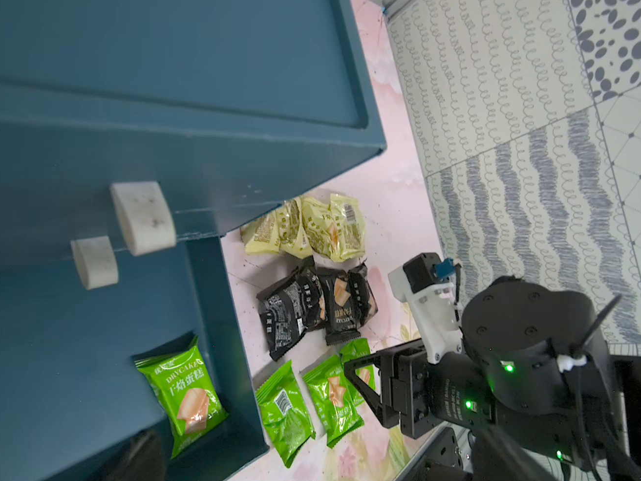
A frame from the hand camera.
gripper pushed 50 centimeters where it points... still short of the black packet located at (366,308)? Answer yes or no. No.
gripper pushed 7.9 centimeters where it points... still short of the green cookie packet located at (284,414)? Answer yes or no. Yes.
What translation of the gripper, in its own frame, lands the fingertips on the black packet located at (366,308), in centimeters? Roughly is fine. Move the gripper 6 centimeters right, 15 centimeters down and 28 centimeters forward.
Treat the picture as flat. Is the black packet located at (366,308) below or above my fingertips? In the picture, the black packet located at (366,308) is above the fingertips.
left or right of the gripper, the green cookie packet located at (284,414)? Looks like left.
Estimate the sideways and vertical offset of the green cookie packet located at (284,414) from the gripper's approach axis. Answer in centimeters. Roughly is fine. Move 3 centimeters left and 18 centimeters down.
